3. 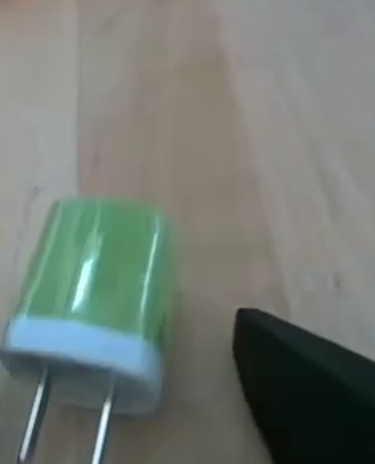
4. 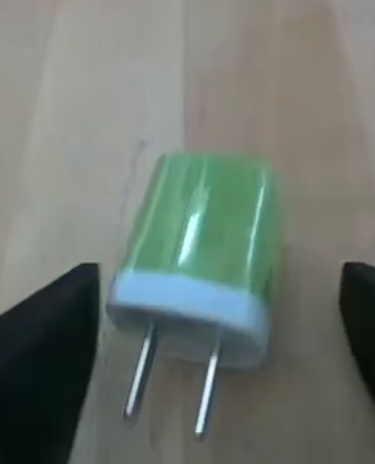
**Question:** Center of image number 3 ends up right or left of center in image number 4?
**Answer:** right

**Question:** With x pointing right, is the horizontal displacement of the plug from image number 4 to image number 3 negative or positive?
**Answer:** negative

